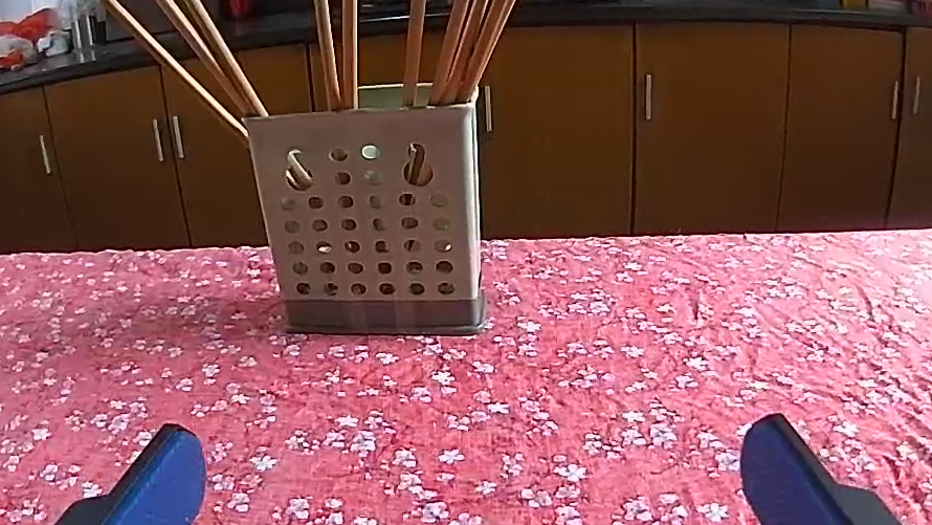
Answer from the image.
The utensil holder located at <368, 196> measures 128 mm across.
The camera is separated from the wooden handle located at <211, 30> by 318 mm.
